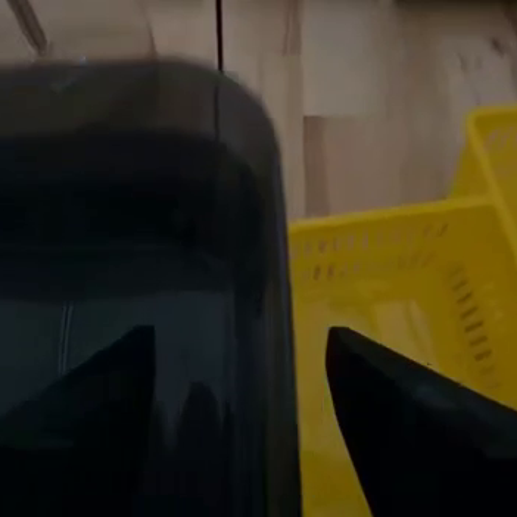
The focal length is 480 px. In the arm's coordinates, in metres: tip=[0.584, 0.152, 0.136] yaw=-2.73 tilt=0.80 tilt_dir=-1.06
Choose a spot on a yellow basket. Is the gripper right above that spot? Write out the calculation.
Yellow basket: at (505, 280)
Where the gripper would land: (258, 431)
Offset right in the image ≈ 0.111 m
Offset up in the image ≈ 0.054 m
Image right, in the arm's axes = (cos(yaw), sin(yaw)) = (cos(-2.73), sin(-2.73)) = (-0.916, -0.400)
Image up, in the arm's axes = (-sin(yaw), cos(yaw)) = (0.400, -0.916)
Move = offset right × image right + offset up × image up = 0.111 × (-0.916, -0.400) + 0.054 × (0.400, -0.916) = (-0.080, -0.094) m
New position = tip + move = (0.584, 0.152) + (-0.080, -0.094) = (0.504, 0.058) m
Length of the move = √((-0.080)² + (-0.094)²) = 0.123 m
Lined up (within 0.02 m)? 0.123 ≥ 0.02, so no
